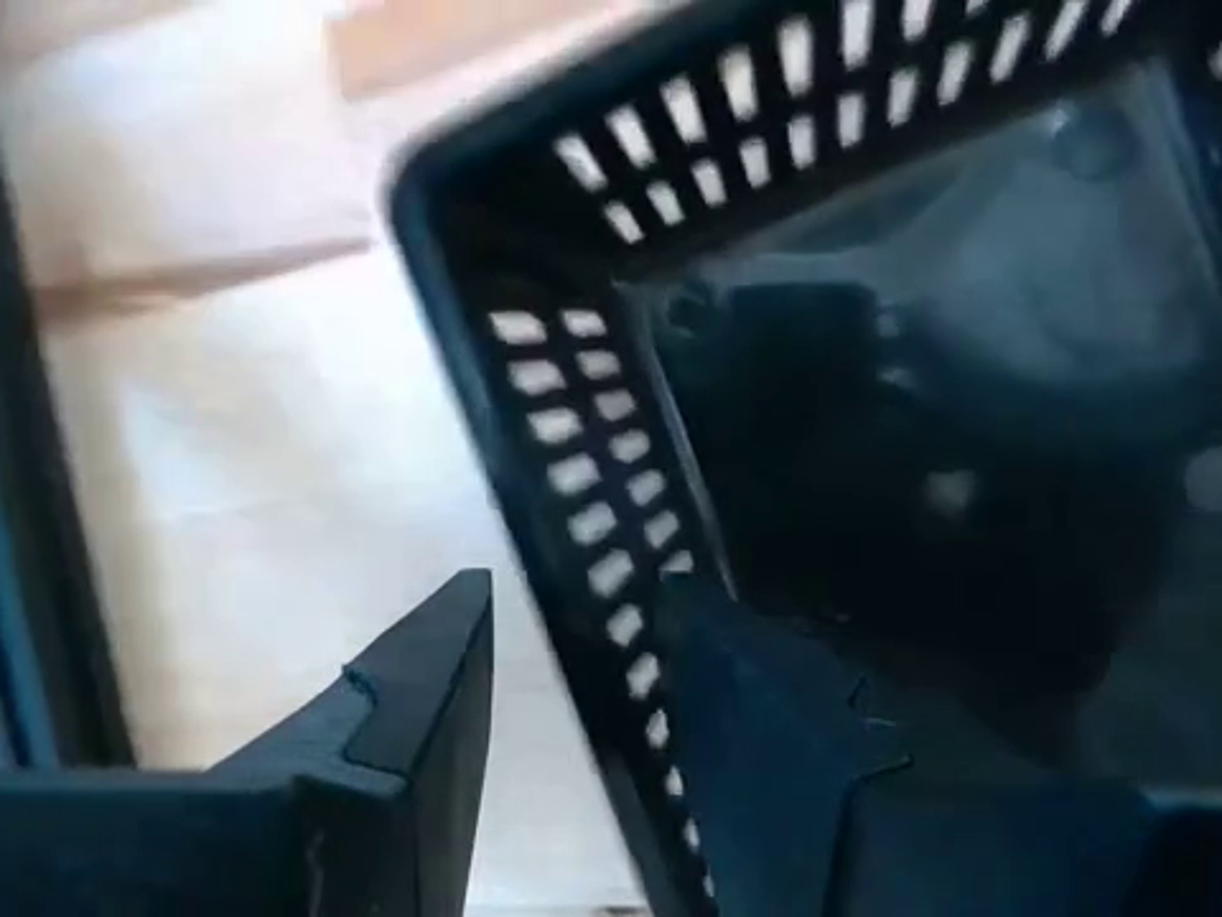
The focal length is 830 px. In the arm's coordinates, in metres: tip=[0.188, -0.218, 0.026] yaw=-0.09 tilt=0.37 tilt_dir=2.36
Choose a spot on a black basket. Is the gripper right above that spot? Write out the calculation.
Black basket: pixel (645, 220)
Spot straight below the gripper: (589, 609)
Gap right in the picture ≈ 0.003 m
Gap up in the picture ≈ 0.055 m
Picture right, in the arm's axes = (cos(yaw), sin(yaw)) = (cos(-0.09), sin(-0.09)) = (0.996, -0.090)
Picture up, in the arm's axes = (-sin(yaw), cos(yaw)) = (0.090, 0.996)
Move = gap right * picture right + gap up * picture up = 0.003 * (0.996, -0.090) + 0.055 * (0.090, 0.996) = (0.008, 0.055) m
Target = tip + move = (0.188, -0.218) + (0.008, 0.055) = (0.196, -0.163) m
Distance to move = sqrt(0.008^2 + 0.055^2) = 0.056 m
Lined up (within 0.02 m)? 0.056 >= 0.02, so no
